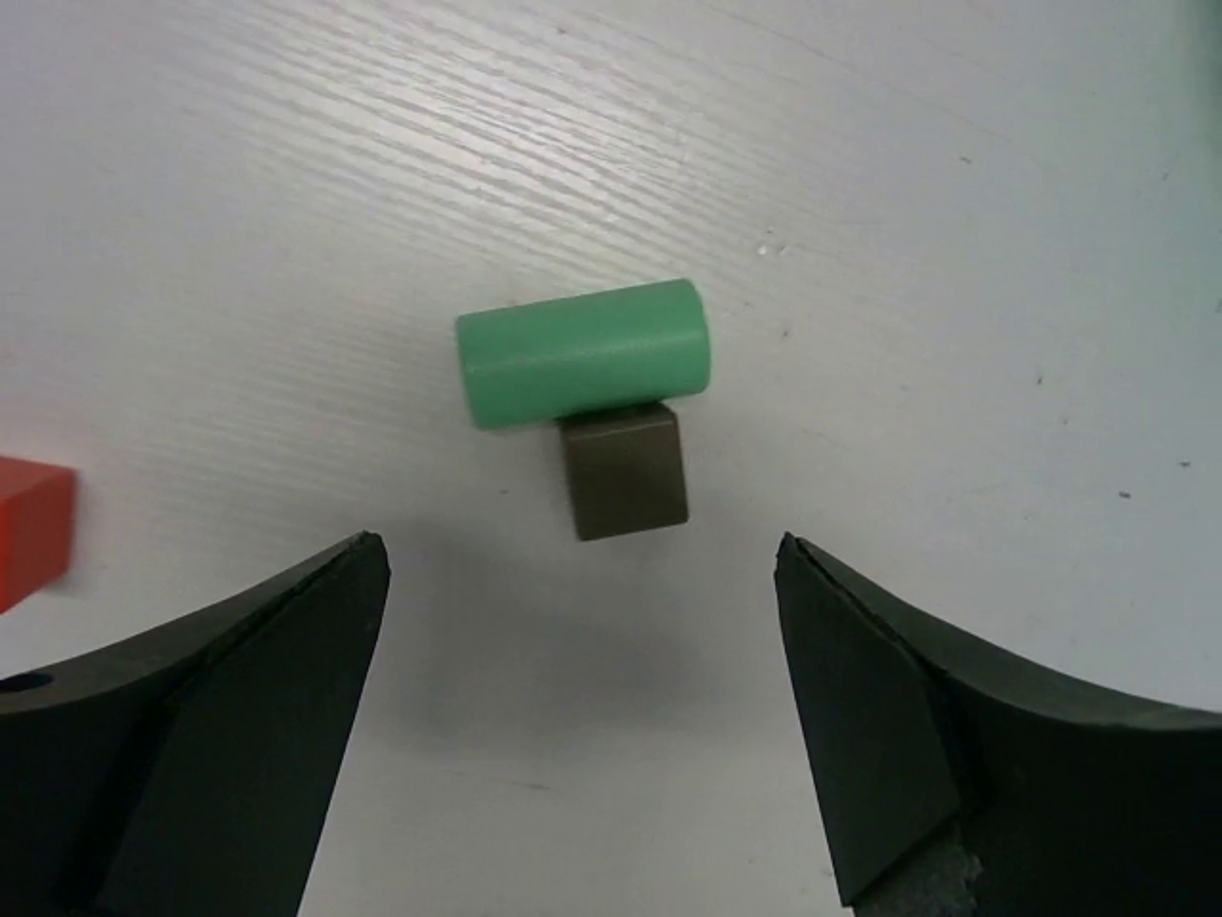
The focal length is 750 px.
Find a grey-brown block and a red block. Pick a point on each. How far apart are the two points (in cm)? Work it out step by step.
Grey-brown block: pixel (621, 453), depth ≈ 18.5 cm
Red block: pixel (35, 491), depth ≈ 17.9 cm
Difference in the image plane ≈ 14.2 cm
Depth difference = 18.5 − 17.9 = 0.6 cm
Total distance = √(difference in the image plane² + depth difference²) = √(14.2² + 0.6²) = 14.2 cm
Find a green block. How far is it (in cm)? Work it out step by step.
Pixel: (541, 362)
Edge pixels: (465, 374), (708, 334)
Apparent size = √((708 − 465)² + (374 − 334)²) = 246 px
Actual size ≈ 5.9 cm
Depth = focal length × actual size / apparent size = 750 × 5.9 / 246 = 18.0 cm
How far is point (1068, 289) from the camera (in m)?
0.219
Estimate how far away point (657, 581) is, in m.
0.225
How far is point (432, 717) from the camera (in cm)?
22.7
